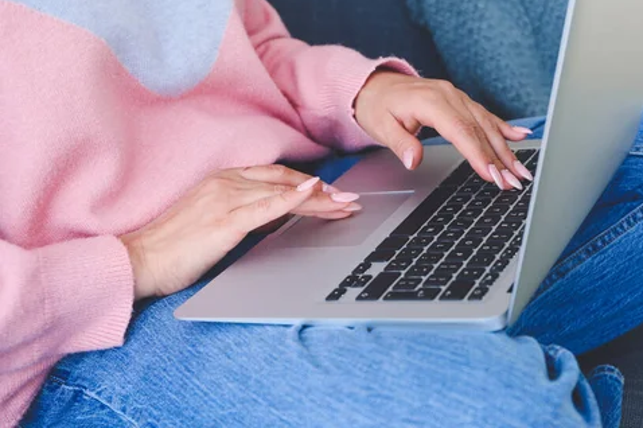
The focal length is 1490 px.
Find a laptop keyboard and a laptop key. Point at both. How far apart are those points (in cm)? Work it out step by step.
Laptop keyboard: pixel (447, 244), depth ≈ 108.7 cm
Laptop key: pixel (423, 213), depth ≈ 115.8 cm
Gap across the image ≈ 2.6 cm
Depth gap = 115.8 - 108.7 = 7.1 cm
Total distance = √(gap across the image² + depth gap²) = √(2.6² + 7.1²) = 7.6 cm
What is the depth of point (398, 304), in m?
1.000
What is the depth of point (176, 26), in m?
1.245
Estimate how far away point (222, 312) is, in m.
1.037
